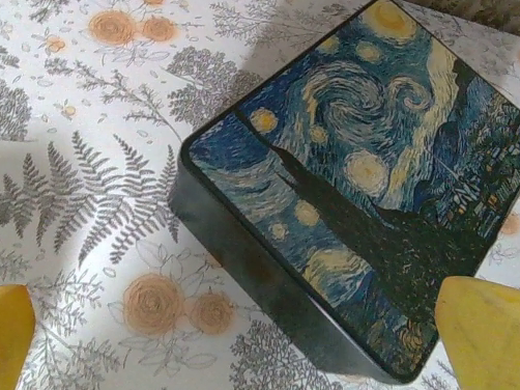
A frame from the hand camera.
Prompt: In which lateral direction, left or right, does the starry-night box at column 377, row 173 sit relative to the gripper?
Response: right

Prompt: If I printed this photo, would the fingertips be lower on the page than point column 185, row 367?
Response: no

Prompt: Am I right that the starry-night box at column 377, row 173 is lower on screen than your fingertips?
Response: no

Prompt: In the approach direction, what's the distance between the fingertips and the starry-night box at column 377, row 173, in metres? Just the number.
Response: 0.158

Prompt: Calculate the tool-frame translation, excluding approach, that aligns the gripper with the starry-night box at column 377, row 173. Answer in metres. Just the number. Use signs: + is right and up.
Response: [0.095, -0.052]

